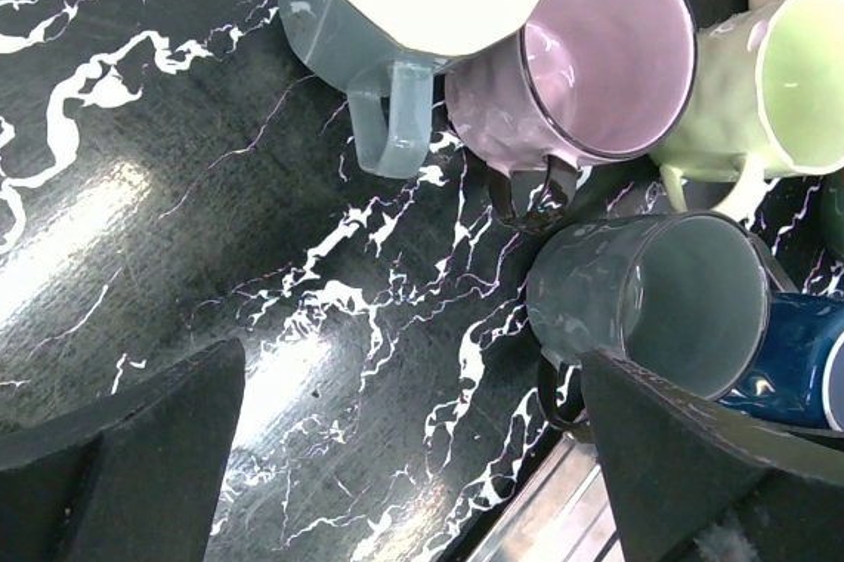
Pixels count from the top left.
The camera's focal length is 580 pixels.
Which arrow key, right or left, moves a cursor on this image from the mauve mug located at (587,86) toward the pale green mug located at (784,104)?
right
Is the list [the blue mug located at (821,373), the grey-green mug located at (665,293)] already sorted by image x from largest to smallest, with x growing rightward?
yes
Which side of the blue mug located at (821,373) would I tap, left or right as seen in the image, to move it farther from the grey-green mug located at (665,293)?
left
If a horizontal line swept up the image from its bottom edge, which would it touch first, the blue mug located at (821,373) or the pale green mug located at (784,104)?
the blue mug
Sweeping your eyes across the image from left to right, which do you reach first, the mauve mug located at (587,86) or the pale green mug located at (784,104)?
the mauve mug
